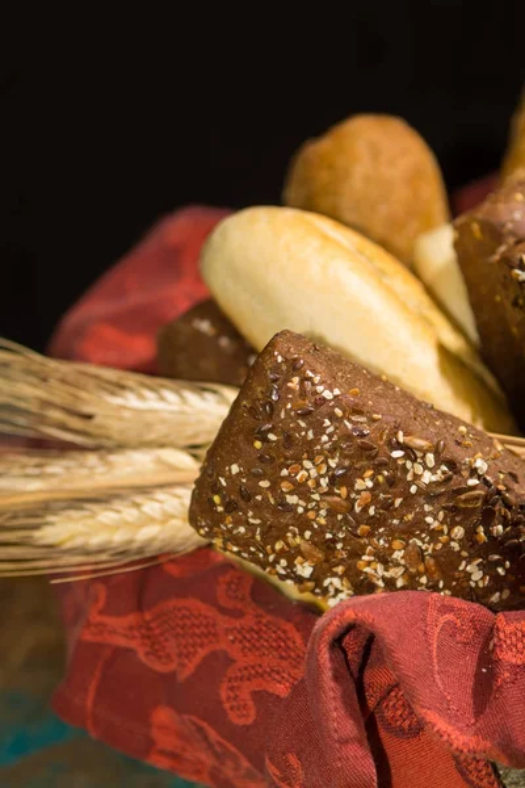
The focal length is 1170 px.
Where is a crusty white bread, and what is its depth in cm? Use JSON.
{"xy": [345, 306], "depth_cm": 46.9}
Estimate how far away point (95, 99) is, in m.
0.68
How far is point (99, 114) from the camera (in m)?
0.69
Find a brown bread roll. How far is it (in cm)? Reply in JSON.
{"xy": [372, 181], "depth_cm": 56.8}
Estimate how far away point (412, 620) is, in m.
0.40
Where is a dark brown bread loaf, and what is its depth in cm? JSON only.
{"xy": [204, 348], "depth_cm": 53.5}
